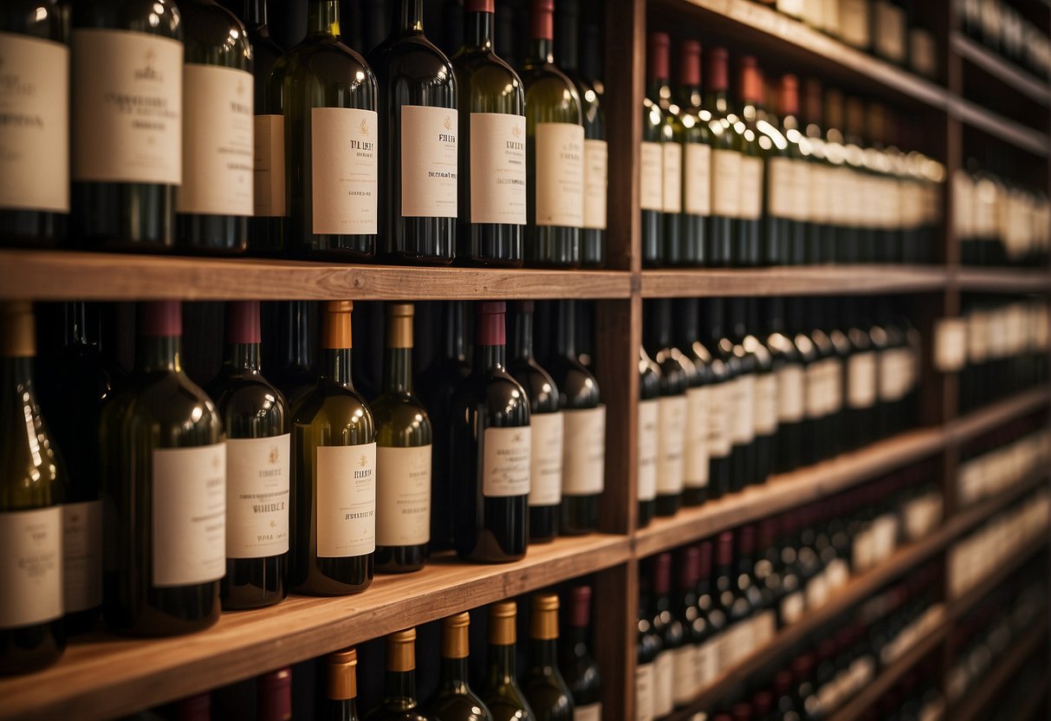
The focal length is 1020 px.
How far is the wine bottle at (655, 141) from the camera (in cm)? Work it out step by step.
Edges: (656, 44), (651, 267)
Real span ≈ 35.1 cm
Span in pixels = √((656 − 651)² + (267 − 44)²) = 223 px
Distance from the camera = focal length × real span ÷ span in pixels = 1020 × 35.1 ÷ 223 = 160.5 cm
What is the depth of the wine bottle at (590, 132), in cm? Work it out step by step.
Edges: (571, 0), (602, 265)
Real span ≈ 39.5 cm
Span in pixels = √((602 − 571)² + (265 − 0)²) = 267 px
Distance from the camera = focal length × real span ÷ span in pixels = 1020 × 39.5 ÷ 267 = 150.9 cm
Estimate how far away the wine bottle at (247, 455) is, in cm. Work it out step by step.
Edges: (243, 300), (264, 606)
Real span ≈ 32.3 cm
Span in pixels = √((264 − 243)² + (606 − 300)²) = 307 px
Distance from the camera = focal length × real span ÷ span in pixels = 1020 × 32.3 ÷ 307 = 107.3 cm
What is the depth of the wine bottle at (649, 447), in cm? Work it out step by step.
Edges: (644, 347), (641, 527)
Real span ≈ 28.7 cm
Span in pixels = √((644 − 641)² + (527 − 347)²) = 180 px
Distance from the camera = focal length × real span ÷ span in pixels = 1020 × 28.7 ÷ 180 = 162.6 cm
